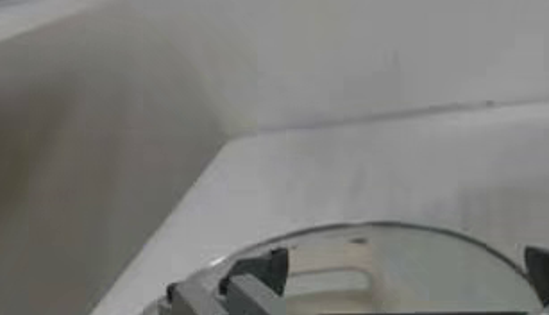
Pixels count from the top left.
What is the depth value of the spot at pixel 149,76? In cm, please.
=> 74.9 cm
What distance is the spot at pixel 269,63 from the camera at? In cm, please.
=> 70.6 cm
Please tell me the depth of the spot at pixel 447,197 as seen from the camera. In cm, please.
=> 49.1 cm
camera to the spot at pixel 456,45 distance pls
In cm, please.
=> 64.3 cm
Which is closer to the camera if you compare the spot at pixel 412,59 and the spot at pixel 83,106?
=> the spot at pixel 412,59
Let me check the distance from the spot at pixel 83,106 to the spot at pixel 149,76. In cm, please.
=> 10.1 cm
What distance separates the spot at pixel 317,283 from the camera? In cm, please.
=> 33.5 cm
I need the actual distance from the spot at pixel 412,59 to the spot at pixel 456,45, not the on-screen one. In cm, please.
=> 5.4 cm
